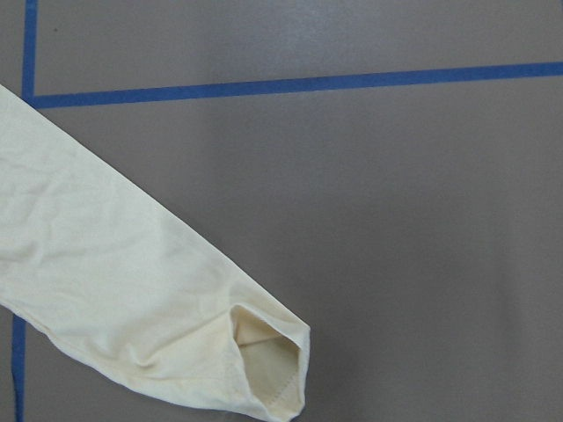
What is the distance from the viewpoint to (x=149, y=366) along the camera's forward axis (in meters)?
0.277

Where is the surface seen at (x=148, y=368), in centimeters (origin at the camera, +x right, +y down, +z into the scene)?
(-9.1, 10.8, 27.7)

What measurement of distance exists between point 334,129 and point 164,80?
0.131 meters

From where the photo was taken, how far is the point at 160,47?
30.6 centimetres

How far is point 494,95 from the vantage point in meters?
0.286

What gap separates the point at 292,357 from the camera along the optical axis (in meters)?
0.270

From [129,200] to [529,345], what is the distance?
29.1 centimetres

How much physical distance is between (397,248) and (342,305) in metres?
0.054

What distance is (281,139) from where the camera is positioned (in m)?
0.292

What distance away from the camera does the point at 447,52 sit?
292 mm

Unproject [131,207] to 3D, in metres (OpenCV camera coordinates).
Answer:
(-0.109, -0.002, 0.293)

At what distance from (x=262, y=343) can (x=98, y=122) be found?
0.654 ft

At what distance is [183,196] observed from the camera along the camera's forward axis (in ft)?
0.958

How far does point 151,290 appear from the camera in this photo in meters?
0.285

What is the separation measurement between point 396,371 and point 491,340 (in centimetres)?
6.6

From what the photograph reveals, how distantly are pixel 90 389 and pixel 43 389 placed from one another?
0.111ft

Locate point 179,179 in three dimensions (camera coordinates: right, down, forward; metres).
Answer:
(-0.074, -0.022, 0.294)

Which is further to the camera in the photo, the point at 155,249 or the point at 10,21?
the point at 10,21

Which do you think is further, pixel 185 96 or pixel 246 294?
pixel 185 96

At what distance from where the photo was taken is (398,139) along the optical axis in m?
0.287

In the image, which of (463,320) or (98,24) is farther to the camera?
(98,24)
